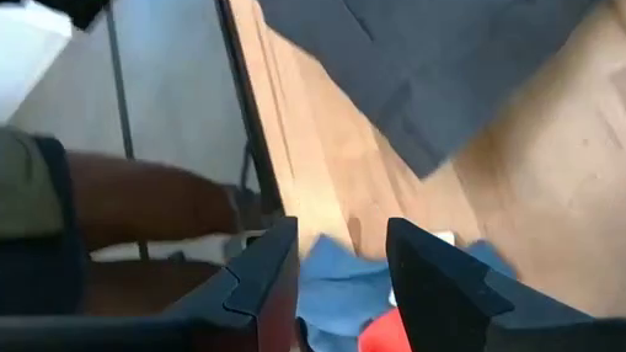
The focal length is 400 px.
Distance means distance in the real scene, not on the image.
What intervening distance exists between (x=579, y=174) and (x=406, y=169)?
0.097 metres

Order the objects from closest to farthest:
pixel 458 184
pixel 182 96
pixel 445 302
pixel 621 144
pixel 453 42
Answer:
pixel 445 302, pixel 453 42, pixel 621 144, pixel 458 184, pixel 182 96

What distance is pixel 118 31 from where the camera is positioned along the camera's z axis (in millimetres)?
2040

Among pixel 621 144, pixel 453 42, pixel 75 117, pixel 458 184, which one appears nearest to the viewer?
pixel 453 42

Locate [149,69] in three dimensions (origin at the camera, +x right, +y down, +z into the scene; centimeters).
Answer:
(-76.9, -50.0, 183.4)

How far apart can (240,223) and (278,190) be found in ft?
0.169

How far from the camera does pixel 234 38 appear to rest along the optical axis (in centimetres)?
38.5

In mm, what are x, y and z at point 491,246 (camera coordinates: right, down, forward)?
(103, 41, 232)

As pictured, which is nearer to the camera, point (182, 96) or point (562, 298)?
point (562, 298)

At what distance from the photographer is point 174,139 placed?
5.497 ft

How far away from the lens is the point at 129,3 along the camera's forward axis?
1991 mm

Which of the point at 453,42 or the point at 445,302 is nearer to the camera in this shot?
the point at 445,302

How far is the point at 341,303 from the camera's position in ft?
0.843

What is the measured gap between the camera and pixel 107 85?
2066 mm

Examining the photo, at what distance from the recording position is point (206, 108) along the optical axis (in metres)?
1.563

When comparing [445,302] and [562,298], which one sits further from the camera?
[562,298]

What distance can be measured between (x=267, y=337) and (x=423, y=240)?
4.2 cm

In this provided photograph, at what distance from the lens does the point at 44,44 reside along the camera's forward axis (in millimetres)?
2366

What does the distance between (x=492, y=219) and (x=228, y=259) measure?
0.586 ft

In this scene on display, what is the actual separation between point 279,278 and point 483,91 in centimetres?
14.7

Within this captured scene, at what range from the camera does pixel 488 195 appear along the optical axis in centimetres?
23.7

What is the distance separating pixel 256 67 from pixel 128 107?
1.785 m

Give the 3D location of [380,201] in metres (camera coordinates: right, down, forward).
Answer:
(0.047, 0.017, 0.279)
